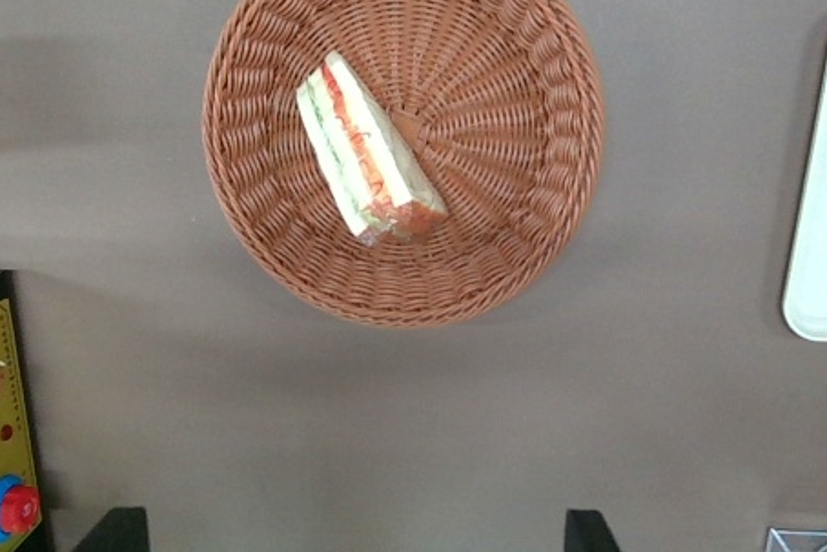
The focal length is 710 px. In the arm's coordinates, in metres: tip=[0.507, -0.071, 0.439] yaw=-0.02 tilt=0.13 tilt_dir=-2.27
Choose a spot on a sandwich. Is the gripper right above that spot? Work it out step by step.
Sandwich: pixel (365, 157)
Where the gripper would land: (440, 221)
Error right in the image ≈ -0.047 m
Error up in the image ≈ 0.055 m
Image right, in the arm's axes = (cos(yaw), sin(yaw)) = (cos(-0.02), sin(-0.02)) = (1.000, -0.020)
Image up, in the arm's axes = (-sin(yaw), cos(yaw)) = (0.020, 1.000)
Move = error right × image right + error up × image up = -0.047 × (1.000, -0.020) + 0.055 × (0.020, 1.000) = (-0.046, 0.056) m
Target = tip + move = (0.507, -0.071) + (-0.046, 0.056) = (0.461, -0.015) m
Length of the move = √((-0.046)² + 0.056²) = 0.072 m
Lined up (within 0.02 m)? 0.072 ≥ 0.02, so no
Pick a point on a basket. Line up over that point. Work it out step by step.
Basket: pixel (501, 66)
Where the gripper would land: (440, 221)
Error right in the image ≈ 0.047 m
Error up in the image ≈ 0.116 m
Image right, in the arm's axes = (cos(yaw), sin(yaw)) = (cos(-0.02), sin(-0.02)) = (1.000, -0.020)
Image up, in the arm's axes = (-sin(yaw), cos(yaw)) = (0.020, 1.000)
Move = error right × image right + error up × image up = 0.047 × (1.000, -0.020) + 0.116 × (0.020, 1.000) = (0.049, 0.115) m
Target = tip + move = (0.507, -0.071) + (0.049, 0.115) = (0.556, 0.044) m
Length of the move = √(0.049² + 0.115²) = 0.125 m
Lined up before the move (within 0.02 m)? 0.125 ≥ 0.02, so no
